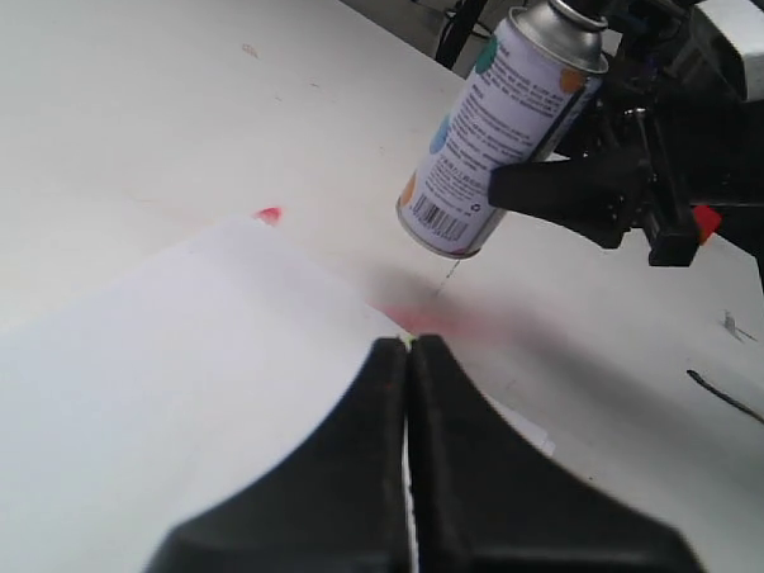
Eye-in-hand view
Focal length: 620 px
* **hand move to the can located at (488,131):** right by 4cm, up by 2cm, forward by 20cm
